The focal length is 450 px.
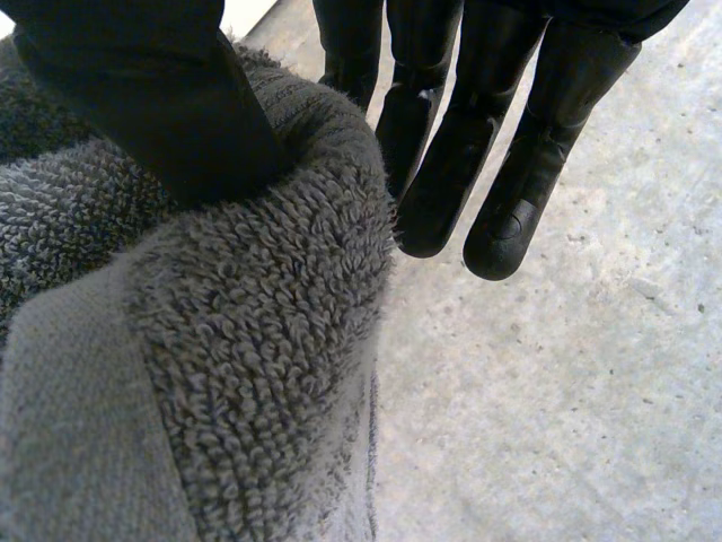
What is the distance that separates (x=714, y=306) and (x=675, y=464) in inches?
8.85

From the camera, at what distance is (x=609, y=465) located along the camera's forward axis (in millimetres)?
615

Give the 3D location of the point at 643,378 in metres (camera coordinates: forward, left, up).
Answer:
(0.624, -0.406, -0.158)

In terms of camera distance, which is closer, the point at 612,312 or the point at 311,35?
the point at 612,312

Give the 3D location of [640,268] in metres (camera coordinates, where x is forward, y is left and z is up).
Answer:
(0.652, -0.419, -0.001)

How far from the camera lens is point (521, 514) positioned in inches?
24.87

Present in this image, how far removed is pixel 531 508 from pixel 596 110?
0.620 meters

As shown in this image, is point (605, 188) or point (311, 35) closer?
point (605, 188)

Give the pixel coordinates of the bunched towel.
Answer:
(226, 396)

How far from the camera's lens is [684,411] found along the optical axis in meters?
0.604

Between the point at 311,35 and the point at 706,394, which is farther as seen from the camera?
the point at 311,35

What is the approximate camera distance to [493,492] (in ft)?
2.121

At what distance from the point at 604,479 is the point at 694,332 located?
0.242 metres

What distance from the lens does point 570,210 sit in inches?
27.33

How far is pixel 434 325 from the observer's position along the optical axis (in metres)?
0.714

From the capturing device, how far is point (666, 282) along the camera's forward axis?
64.0 centimetres

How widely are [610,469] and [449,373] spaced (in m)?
0.253

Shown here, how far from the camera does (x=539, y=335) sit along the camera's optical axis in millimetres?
671
